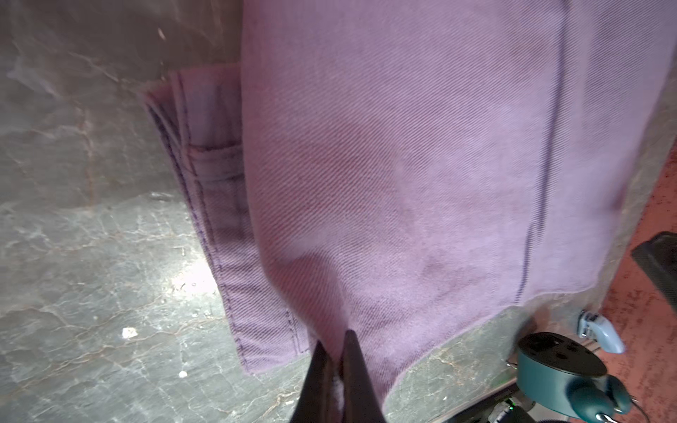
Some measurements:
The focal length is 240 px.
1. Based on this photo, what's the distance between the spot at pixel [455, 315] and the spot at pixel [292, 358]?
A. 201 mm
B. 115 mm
B
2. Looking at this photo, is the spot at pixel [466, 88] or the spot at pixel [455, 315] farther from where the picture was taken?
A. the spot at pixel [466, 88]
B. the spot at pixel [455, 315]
B
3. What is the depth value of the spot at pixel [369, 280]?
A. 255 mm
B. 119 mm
B
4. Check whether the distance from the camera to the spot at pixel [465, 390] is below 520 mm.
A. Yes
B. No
A
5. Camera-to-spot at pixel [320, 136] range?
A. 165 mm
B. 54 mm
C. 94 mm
C
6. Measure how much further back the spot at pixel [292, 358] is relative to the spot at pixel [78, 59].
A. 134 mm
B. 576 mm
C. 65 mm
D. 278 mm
C
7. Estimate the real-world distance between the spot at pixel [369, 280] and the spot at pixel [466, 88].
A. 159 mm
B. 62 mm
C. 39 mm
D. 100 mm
D
